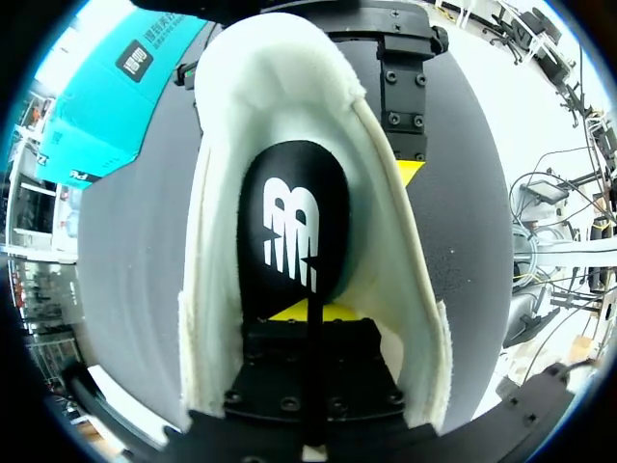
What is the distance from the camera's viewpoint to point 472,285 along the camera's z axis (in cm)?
12.2

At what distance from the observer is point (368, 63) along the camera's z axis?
0.152 meters

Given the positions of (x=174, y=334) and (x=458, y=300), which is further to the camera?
(x=174, y=334)

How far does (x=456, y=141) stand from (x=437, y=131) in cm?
2.1

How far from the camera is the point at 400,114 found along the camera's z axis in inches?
3.06

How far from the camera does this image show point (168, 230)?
15.4 centimetres

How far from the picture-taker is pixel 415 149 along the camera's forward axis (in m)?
0.083

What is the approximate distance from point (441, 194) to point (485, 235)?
0.056m

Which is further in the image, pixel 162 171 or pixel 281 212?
pixel 162 171

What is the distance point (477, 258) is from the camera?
124 millimetres

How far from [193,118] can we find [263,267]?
0.602ft

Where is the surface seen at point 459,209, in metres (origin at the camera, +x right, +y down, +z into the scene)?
(0.113, -0.012, 0.130)

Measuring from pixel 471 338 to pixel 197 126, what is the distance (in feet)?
1.078

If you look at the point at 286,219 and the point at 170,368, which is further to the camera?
the point at 170,368

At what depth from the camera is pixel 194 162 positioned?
159 millimetres

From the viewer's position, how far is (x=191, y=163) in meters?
0.159

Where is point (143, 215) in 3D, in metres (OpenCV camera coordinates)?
(-0.188, -0.010, 0.161)

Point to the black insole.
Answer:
(288,228)
